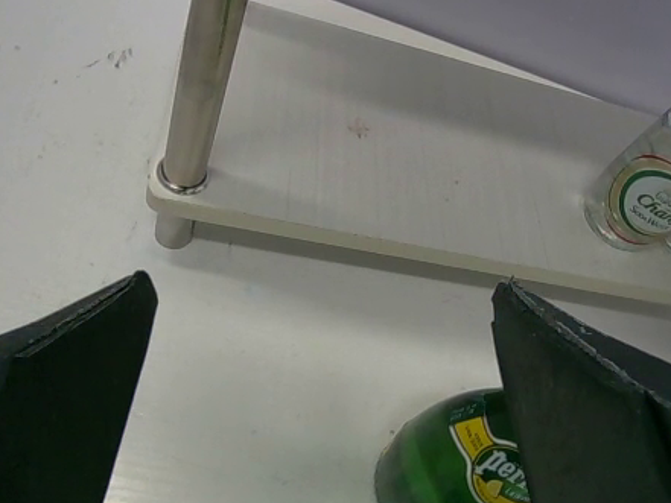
Query: Need depth of the spot at pixel (x=242, y=439) from the camera.
Result: 35.0 cm
Query: Give the depth of the spot at pixel (x=241, y=101) relative to the camera.
Result: 39.6 cm
Query: From where this photo was taken, how far away is the spot at pixel (x=90, y=43)?
Result: 46.4 cm
Query: Camera distance of the spot at pixel (x=82, y=377)?
Result: 11.4 cm
Query: Distance of the spot at pixel (x=143, y=353) from the lens?
Result: 14.8 cm
Query: I'd like the distance from the camera to the spot at pixel (x=382, y=81).
Result: 45.3 cm
Query: How long would a straight line from the spot at pixel (x=90, y=43) to the spot at pixel (x=82, y=377) be?
Result: 42.4 cm
